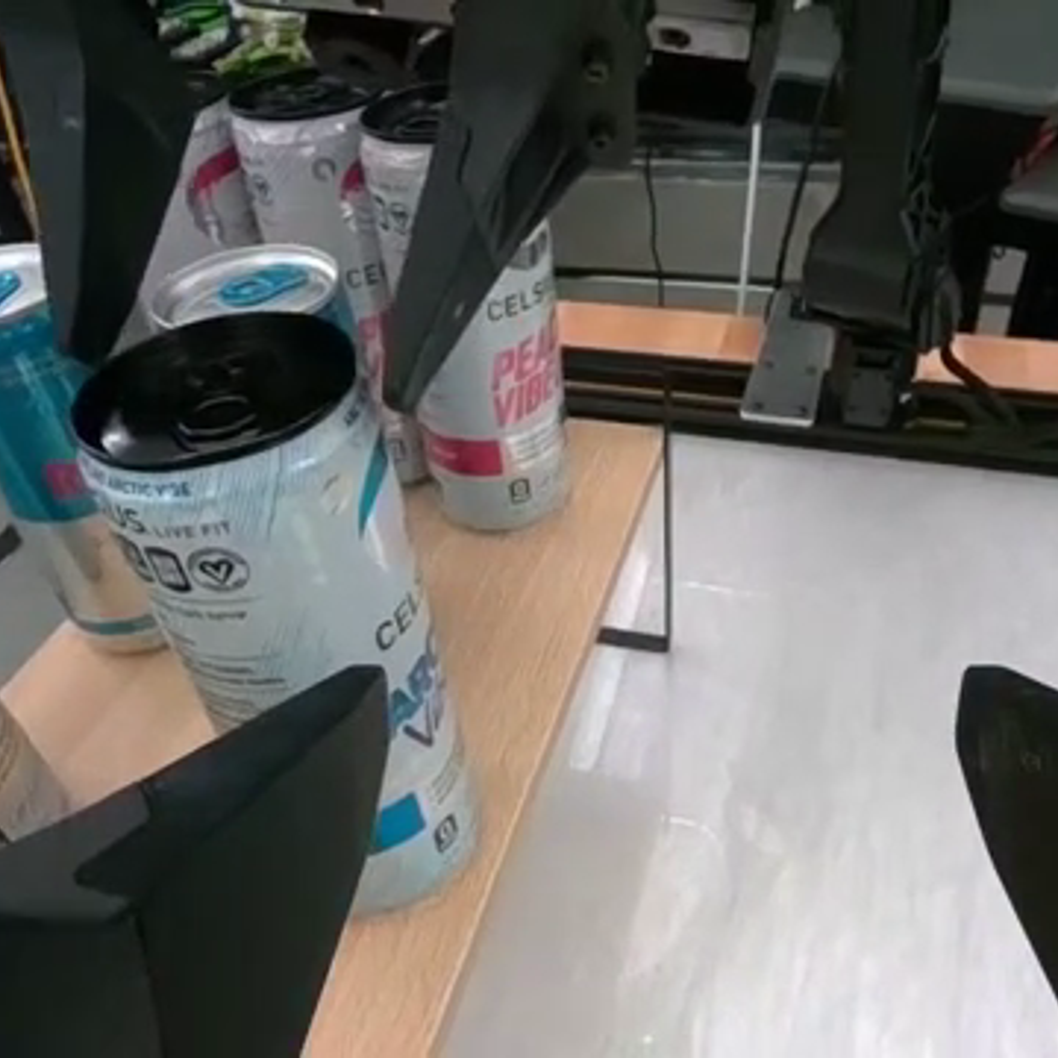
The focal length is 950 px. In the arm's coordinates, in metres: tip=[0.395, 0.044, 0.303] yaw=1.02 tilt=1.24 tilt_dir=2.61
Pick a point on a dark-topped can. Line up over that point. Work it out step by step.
Dark-topped can: pixel (263, 559)
Spot straight below the gripper: below the image
Error right in the image ≈ -0.070 m
Error up in the image ≈ 0.060 m
Image right, in the arm's axes = (cos(yaw), sin(yaw)) = (cos(1.02), sin(1.02)) = (0.523, 0.852)
Image up, in the arm's axes = (-sin(yaw), cos(yaw)) = (-0.852, 0.523)
Move = error right × image right + error up × image up = -0.070 × (0.523, 0.852) + 0.060 × (-0.852, 0.523) = (-0.088, -0.028) m
Target = tip + move = (0.395, 0.044) + (-0.088, -0.028) = (0.307, 0.016) m
Length of the move = √((-0.088)² + (-0.028)²) = 0.092 m
Already lined up (within 0.02 m)? 0.092 ≥ 0.02, so no
